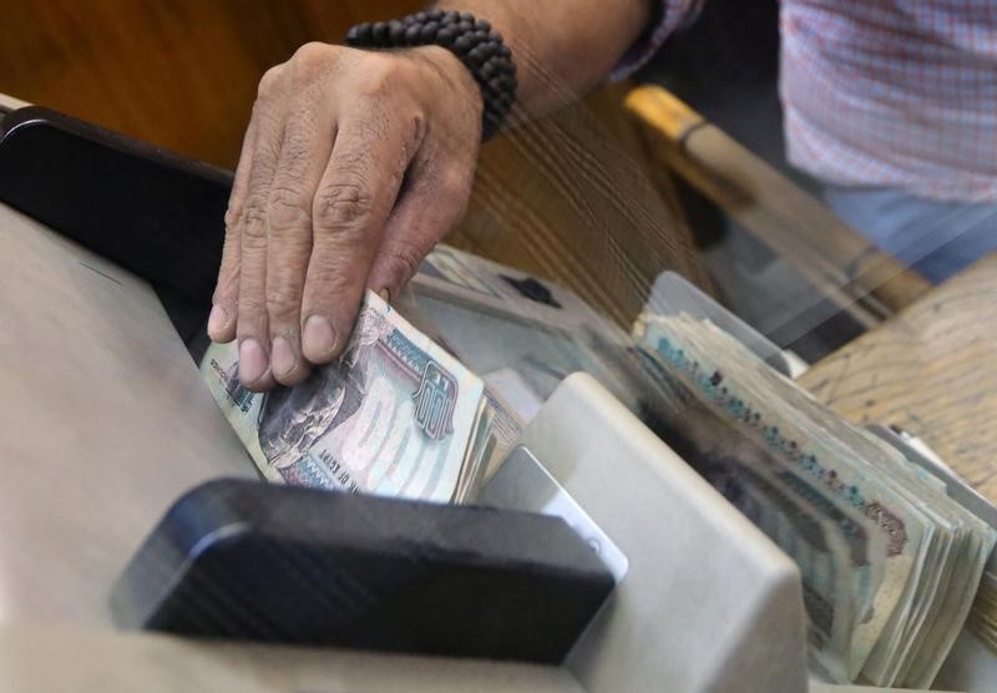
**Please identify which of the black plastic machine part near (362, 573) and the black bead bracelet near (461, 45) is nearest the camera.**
The black plastic machine part

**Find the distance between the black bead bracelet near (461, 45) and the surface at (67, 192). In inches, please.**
7.8 in

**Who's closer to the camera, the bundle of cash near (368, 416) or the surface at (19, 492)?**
The surface at (19, 492)

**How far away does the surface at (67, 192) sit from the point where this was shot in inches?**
23.7 in

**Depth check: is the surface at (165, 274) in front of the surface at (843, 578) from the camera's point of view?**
No

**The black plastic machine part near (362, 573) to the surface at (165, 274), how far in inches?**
9.1 in

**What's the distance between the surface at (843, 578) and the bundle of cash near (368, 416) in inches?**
6.6 in

